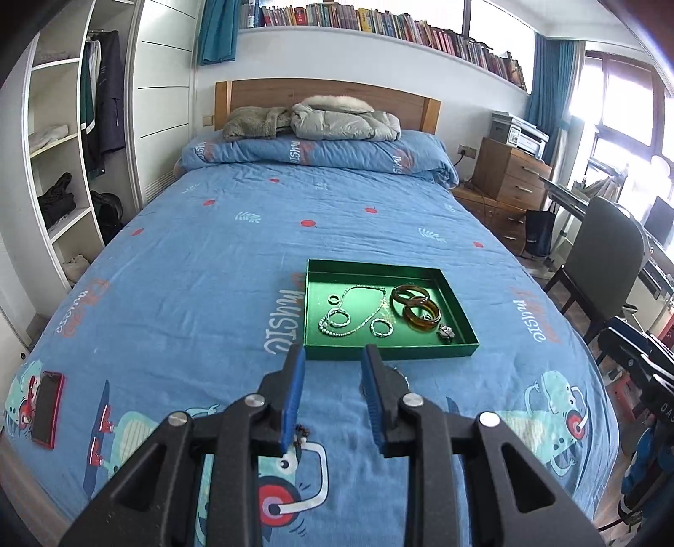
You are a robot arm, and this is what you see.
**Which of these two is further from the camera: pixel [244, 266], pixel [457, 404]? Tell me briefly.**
Pixel [244, 266] is deeper.

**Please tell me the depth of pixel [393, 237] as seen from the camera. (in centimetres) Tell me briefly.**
It's 72.5 centimeters away.

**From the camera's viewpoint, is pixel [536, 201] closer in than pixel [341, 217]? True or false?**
false

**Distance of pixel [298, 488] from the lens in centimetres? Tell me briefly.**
About 24.0 centimeters.

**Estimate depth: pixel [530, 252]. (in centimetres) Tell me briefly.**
It's about 146.7 centimeters away.

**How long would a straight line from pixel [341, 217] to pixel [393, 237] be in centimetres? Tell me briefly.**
approx 17.3 centimeters

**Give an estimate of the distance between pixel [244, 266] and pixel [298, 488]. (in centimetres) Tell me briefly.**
About 44.4 centimeters.

